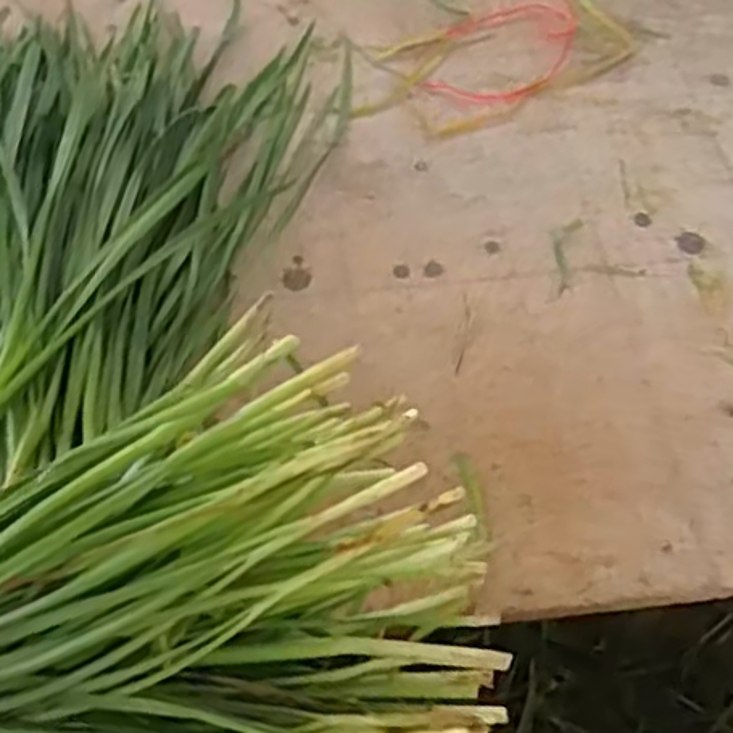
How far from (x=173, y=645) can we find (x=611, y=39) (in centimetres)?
56.5

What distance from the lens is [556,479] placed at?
20.06 inches

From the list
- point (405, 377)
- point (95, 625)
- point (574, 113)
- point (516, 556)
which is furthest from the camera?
point (574, 113)

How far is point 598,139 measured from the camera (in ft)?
2.14

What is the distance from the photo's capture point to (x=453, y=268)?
1.946 ft

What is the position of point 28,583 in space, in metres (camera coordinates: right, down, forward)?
(-0.109, 0.070, 0.312)

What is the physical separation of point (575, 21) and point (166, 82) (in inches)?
11.69

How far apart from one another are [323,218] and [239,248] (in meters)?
0.06

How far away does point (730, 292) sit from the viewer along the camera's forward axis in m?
0.58

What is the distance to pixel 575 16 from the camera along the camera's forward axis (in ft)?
2.38

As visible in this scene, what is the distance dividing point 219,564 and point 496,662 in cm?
10.8

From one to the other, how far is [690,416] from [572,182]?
18.2 centimetres

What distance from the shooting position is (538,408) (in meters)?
0.53

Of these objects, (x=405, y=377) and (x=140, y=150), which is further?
(x=140, y=150)

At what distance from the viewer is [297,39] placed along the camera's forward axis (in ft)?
2.36

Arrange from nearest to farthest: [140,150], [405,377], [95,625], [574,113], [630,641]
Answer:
[95,625], [405,377], [140,150], [574,113], [630,641]

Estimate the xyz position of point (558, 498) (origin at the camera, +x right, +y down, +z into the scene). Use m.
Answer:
(0.098, 0.068, 0.503)

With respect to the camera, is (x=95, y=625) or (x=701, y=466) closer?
(x=95, y=625)

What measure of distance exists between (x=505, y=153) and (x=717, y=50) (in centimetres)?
18.2

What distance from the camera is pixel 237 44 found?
71.8 centimetres

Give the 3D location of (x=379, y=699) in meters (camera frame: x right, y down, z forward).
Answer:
(0.005, 0.126, 0.367)

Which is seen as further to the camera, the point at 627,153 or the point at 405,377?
the point at 627,153

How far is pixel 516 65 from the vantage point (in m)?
0.70
